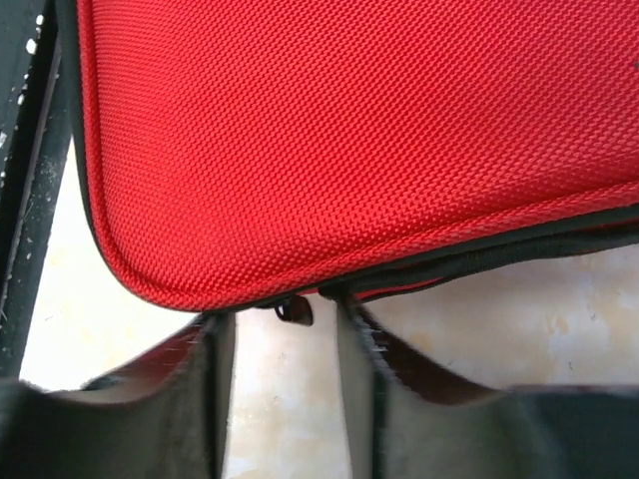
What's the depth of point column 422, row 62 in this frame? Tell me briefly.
Close to 10.8 cm.
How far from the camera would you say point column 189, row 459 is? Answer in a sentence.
That's 7.3 cm.
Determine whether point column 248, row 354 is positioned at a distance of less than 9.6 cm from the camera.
No
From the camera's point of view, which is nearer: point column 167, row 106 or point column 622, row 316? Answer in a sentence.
Point column 167, row 106 is closer to the camera.
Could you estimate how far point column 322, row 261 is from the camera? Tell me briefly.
About 10.5 cm from the camera.
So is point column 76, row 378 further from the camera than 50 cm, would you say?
No
